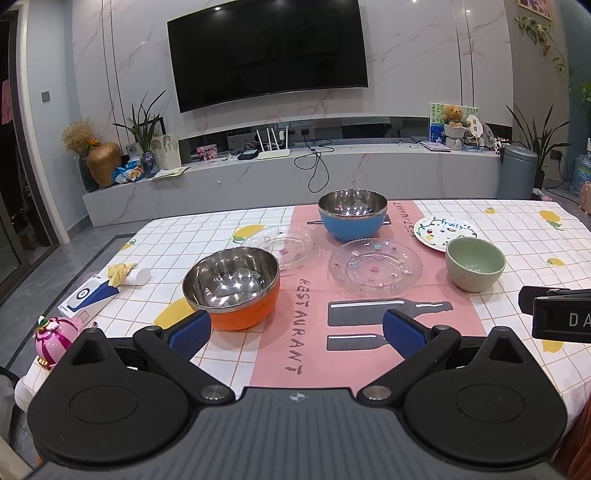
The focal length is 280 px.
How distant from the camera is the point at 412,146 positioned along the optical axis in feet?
5.180

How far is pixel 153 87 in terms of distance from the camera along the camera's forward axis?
152.9 centimetres

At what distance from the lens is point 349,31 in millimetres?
1229

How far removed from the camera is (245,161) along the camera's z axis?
158.7cm

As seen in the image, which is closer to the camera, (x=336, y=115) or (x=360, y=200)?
(x=360, y=200)

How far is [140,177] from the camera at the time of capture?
5.615 ft

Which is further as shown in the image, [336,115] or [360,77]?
[336,115]

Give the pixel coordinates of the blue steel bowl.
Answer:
(353, 214)

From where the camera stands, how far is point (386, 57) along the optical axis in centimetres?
136.6

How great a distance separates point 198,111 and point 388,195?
4.500 feet

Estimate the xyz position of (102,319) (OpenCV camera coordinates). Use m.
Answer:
(-0.336, 0.125, 0.381)

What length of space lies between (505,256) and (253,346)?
1.519 feet

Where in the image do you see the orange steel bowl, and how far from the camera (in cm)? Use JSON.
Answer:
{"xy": [232, 287], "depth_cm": 37.0}

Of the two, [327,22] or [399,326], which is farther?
[327,22]

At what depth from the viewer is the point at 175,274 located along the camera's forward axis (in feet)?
1.565

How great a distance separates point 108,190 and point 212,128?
94.5 centimetres

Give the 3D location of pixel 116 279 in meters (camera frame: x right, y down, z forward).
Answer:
(-0.330, 0.060, 0.428)

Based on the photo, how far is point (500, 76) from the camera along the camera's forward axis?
126.1 centimetres

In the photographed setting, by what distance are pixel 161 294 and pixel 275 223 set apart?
28.7 centimetres
